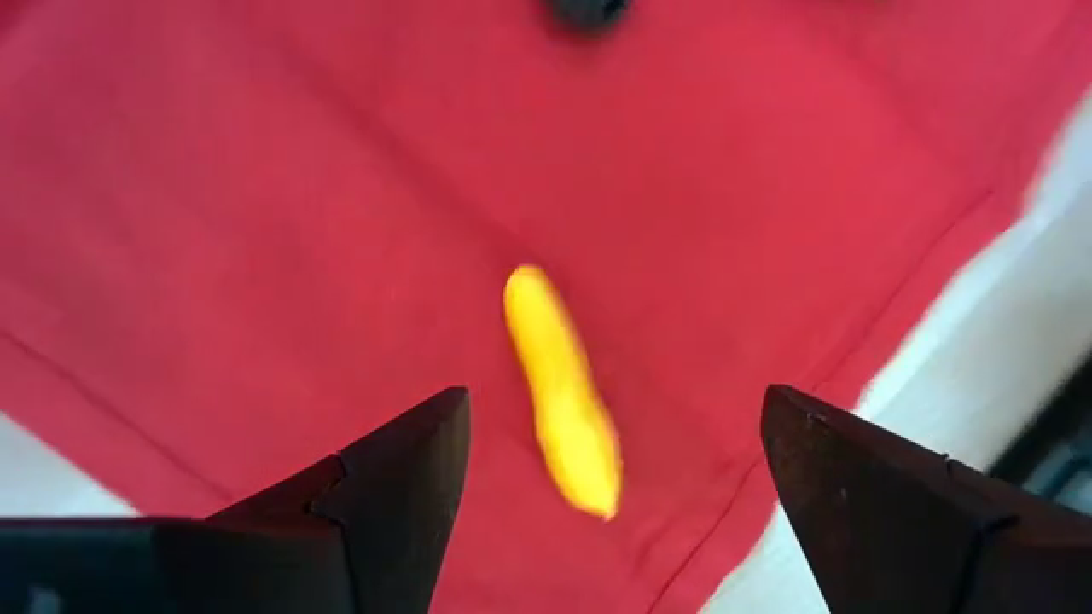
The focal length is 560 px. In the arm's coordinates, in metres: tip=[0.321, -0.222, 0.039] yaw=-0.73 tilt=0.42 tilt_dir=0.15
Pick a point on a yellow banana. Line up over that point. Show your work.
Yellow banana: at (574, 428)
Where the gripper would land: (560, 386)
Error right in the picture ≈ 0.003 m
Error up in the picture ≈ -0.011 m
Picture right, in the arm's axes = (cos(yaw), sin(yaw)) = (cos(-0.73), sin(-0.73)) = (0.745, -0.667)
Picture up, in the arm's axes = (-sin(yaw), cos(yaw)) = (0.667, 0.745)
Move = error right × picture right + error up × picture up = 0.003 × (0.745, -0.667) + (-0.011) × (0.667, 0.745) = (-0.005, -0.010) m
Target = tip + move = (0.321, -0.222) + (-0.005, -0.010) = (0.316, -0.232) m
Length of the move = √((-0.005)² + (-0.010)²) = 0.011 m
Lined up to begin with (within 0.02 m)? 0.011 < 0.02, so yes
